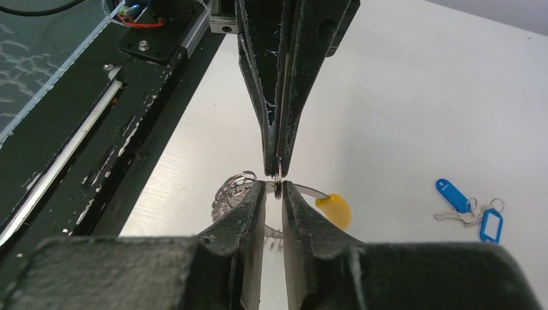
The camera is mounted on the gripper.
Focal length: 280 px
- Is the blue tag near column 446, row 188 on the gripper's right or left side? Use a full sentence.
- To grasp the blue tag near column 446, row 188, the jaws have to slide right.
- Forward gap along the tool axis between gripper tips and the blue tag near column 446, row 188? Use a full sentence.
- The fingertips would draw even with the blue tag near column 446, row 188 after a forward move of 100 mm.
